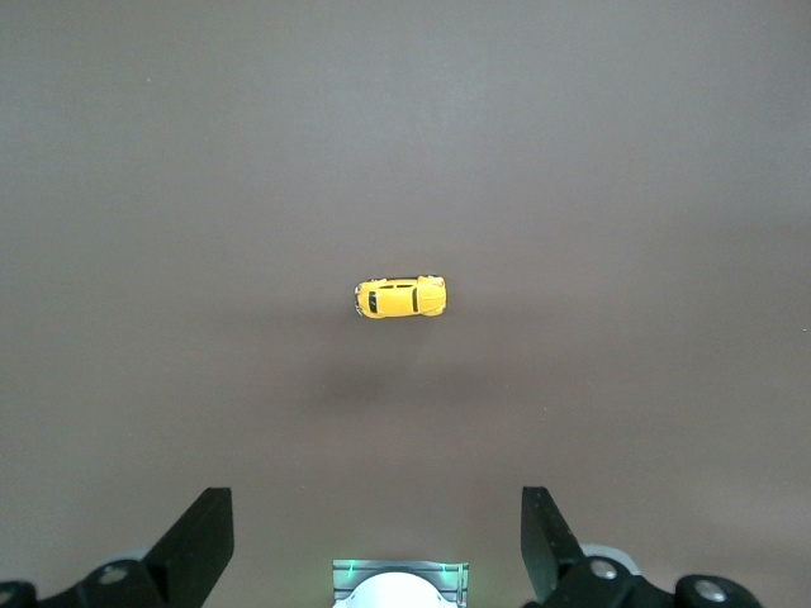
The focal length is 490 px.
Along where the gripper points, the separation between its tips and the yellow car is 42 cm.
